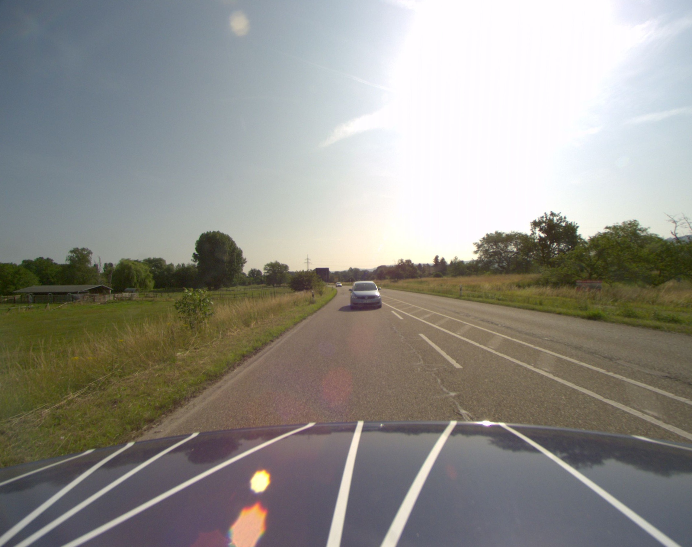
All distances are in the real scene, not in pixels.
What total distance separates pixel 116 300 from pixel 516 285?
77.3 metres

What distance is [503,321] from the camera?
9.60 m

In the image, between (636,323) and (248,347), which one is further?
(636,323)

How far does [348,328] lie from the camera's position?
9.71 m

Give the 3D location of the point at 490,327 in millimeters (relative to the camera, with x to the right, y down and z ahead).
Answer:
(4795, 1793, 8766)

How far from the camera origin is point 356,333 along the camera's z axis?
8.78 metres

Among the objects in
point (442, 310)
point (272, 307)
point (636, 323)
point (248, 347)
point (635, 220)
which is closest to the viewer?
point (248, 347)

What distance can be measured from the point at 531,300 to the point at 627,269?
10.1 meters

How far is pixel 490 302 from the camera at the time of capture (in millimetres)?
15280

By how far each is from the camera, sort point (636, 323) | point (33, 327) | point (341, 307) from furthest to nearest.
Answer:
1. point (33, 327)
2. point (341, 307)
3. point (636, 323)

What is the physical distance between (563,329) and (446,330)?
3341mm

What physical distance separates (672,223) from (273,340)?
144 feet

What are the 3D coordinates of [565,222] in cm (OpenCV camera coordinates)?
(2930, -673, 3533)

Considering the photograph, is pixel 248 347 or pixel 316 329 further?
pixel 316 329

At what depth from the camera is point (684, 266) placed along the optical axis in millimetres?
18970

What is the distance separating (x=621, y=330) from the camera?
7286mm

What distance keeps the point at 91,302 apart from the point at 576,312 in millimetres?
77672

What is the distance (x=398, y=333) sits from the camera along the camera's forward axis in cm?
839

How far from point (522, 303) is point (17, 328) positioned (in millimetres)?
40596

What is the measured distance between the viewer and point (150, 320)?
1087 inches

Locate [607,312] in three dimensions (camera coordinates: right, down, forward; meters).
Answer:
(10.37, 1.56, 10.25)

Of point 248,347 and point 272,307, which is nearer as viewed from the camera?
point 248,347

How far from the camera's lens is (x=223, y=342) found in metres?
8.75
